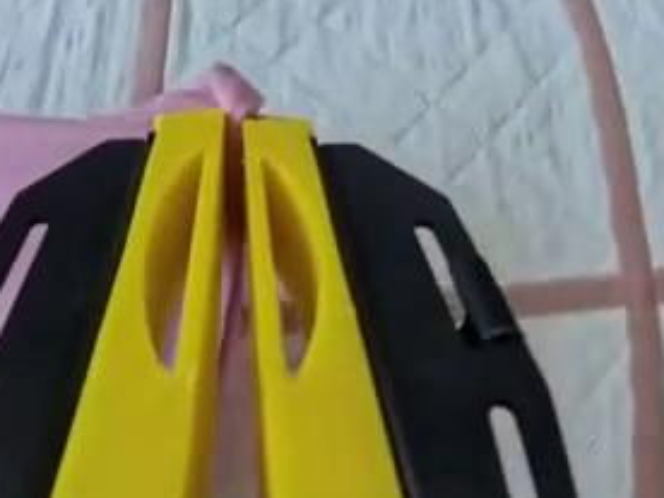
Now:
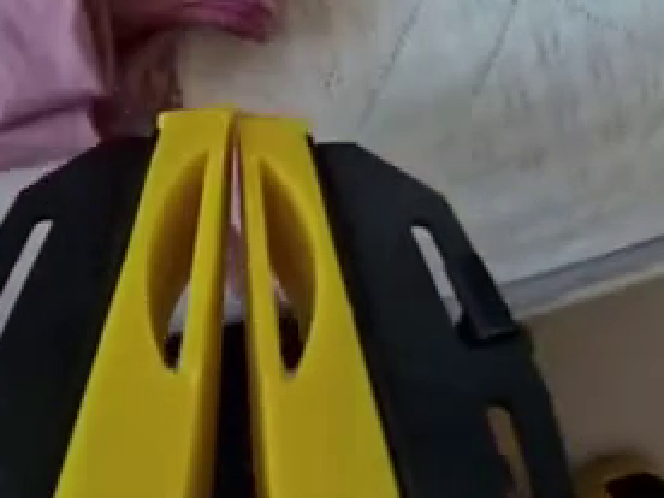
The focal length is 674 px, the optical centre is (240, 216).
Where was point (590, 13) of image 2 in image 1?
out of view
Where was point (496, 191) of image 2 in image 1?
out of view
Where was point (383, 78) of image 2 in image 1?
out of view
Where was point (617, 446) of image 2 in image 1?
out of view
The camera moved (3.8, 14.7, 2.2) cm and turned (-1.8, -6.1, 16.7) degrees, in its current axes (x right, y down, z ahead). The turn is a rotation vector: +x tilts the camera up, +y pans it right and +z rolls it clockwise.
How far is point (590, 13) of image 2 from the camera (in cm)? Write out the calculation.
Match in image 1: out of view, so can't triangulate
Depth by eye ≈ 17.7 cm
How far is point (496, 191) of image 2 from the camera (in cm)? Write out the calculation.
Match in image 1: out of view, so can't triangulate
Depth by eye ≈ 20.7 cm
